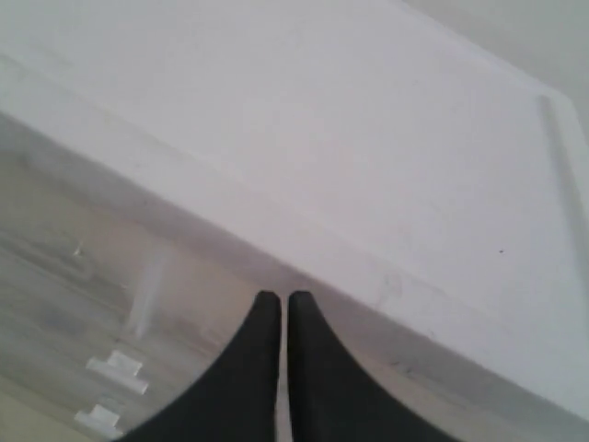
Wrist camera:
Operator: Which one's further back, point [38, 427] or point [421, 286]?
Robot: point [38, 427]
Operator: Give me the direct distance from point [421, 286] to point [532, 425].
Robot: approximately 0.053 m
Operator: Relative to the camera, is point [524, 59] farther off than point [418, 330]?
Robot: yes
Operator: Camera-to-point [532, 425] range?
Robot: approximately 0.139 m
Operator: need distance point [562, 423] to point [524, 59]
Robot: approximately 0.387 m
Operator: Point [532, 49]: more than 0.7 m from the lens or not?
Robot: no
